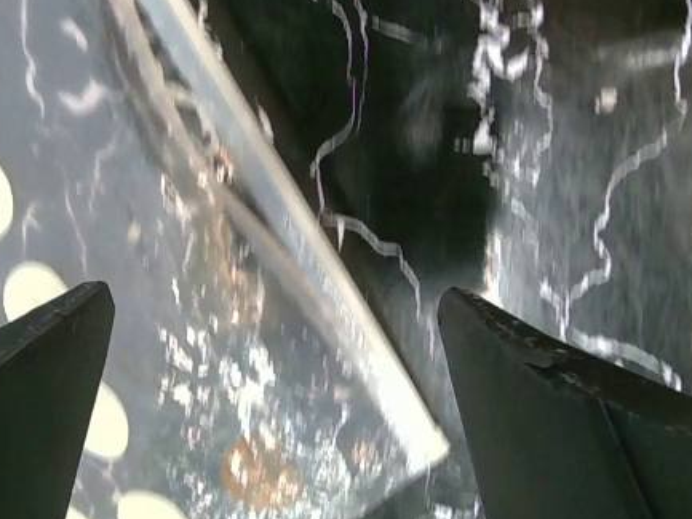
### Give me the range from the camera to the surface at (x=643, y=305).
8.0 inches

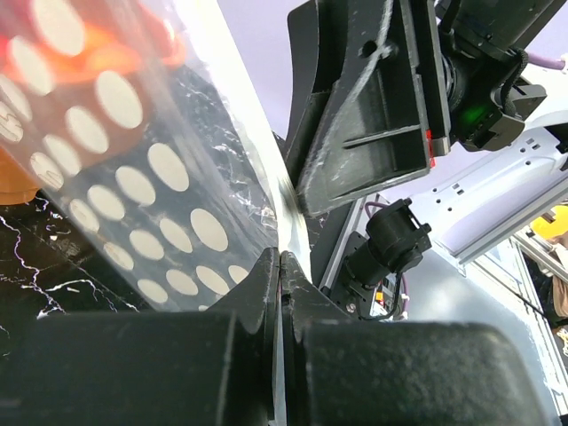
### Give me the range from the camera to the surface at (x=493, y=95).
10.0 inches

